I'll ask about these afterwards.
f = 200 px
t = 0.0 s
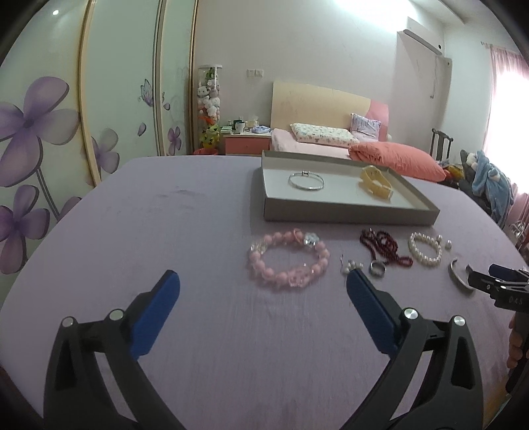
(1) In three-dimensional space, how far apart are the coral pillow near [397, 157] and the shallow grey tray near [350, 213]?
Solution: That's roughly 121.4 centimetres.
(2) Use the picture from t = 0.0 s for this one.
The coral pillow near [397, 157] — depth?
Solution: Approximately 111.3 centimetres.
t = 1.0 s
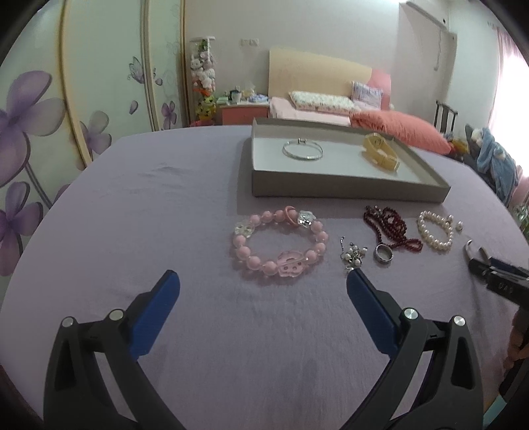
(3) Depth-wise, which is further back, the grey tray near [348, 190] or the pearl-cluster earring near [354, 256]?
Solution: It would be the grey tray.
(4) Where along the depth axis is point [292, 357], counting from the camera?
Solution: It's about 11.5 centimetres away.
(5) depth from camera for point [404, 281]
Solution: Its depth is about 15.5 centimetres.
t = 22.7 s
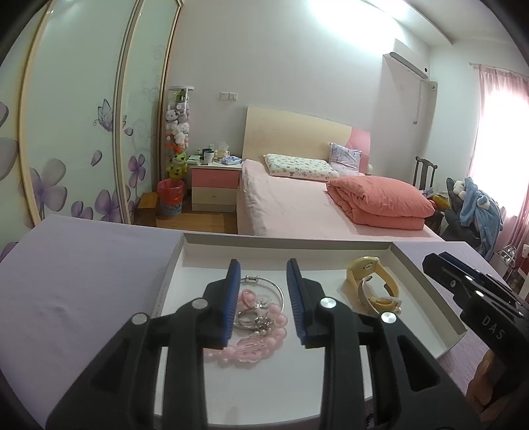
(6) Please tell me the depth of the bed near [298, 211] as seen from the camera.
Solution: Close to 115.6 centimetres.
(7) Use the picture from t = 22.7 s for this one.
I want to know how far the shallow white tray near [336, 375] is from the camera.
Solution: Looks like 4.3 centimetres.
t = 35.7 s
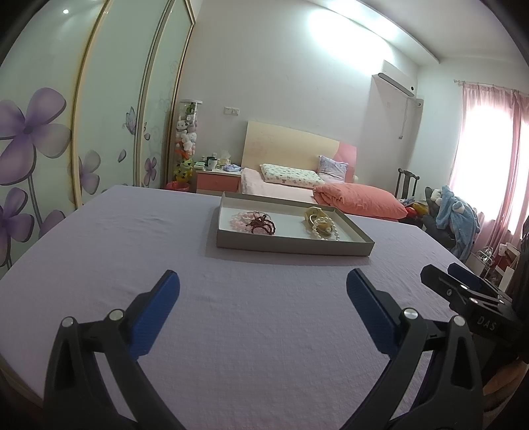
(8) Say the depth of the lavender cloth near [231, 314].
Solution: Depth: 22.1 centimetres.
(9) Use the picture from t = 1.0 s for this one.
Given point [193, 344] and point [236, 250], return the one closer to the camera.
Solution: Looks like point [193, 344].
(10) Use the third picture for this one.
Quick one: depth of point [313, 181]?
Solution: 174.1 centimetres from the camera.
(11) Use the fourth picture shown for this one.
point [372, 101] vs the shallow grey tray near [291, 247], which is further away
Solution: Point [372, 101] is further away.
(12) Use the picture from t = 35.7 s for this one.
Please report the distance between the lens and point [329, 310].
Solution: Depth: 24.9 centimetres.
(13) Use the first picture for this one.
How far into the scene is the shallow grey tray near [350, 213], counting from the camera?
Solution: I'd estimate 26.5 centimetres.
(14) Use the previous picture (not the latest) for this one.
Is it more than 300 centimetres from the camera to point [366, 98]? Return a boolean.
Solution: false
